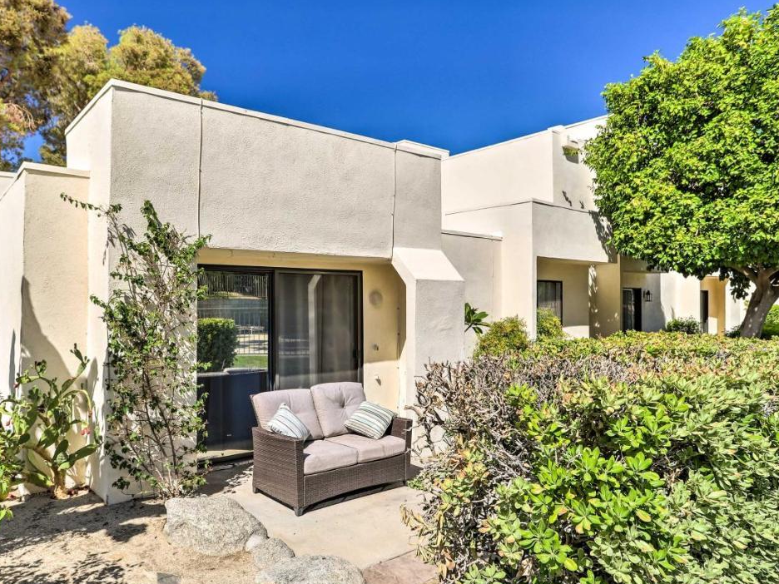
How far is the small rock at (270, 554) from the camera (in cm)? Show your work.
Edge pixels: (254, 564), (292, 549)
True size ~ 37.5 cm
Apparent size = sqrt((292 - 254)**2 + (564 - 549)**2) = 41 px
Focal length ~ 540 px
Distance = focal length * true size / apparent size = 540 * 37.5 / 41 = 493.9 cm
